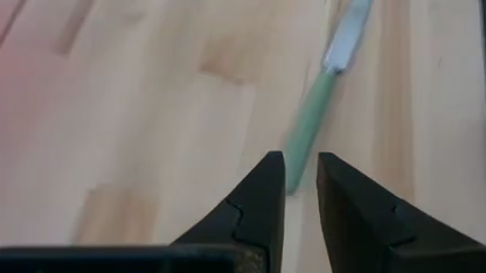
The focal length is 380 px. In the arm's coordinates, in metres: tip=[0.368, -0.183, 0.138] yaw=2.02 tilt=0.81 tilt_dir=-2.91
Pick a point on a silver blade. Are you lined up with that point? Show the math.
Silver blade: at (348, 35)
Going straight down, the gripper lands at: (235, 226)
Error right in the image ≈ 0.084 m
Error up in the image ≈ 0.147 m
Image right, in the arm's axes = (cos(yaw), sin(yaw)) = (cos(2.02), sin(2.02)) = (-0.434, 0.901)
Image up, in the arm's axes = (-sin(yaw), cos(yaw)) = (-0.901, -0.434)
Move = error right · image right + error up · image up = 0.084 · (-0.434, 0.901) + 0.147 · (-0.901, -0.434) = (-0.169, 0.012) m
Target = tip + move = (0.368, -0.183) + (-0.169, 0.012) = (0.199, -0.171) m
Length of the move = √((-0.169)² + 0.012²) = 0.169 m
Lined up (within 0.02 m)? 0.169 ≥ 0.02, so no
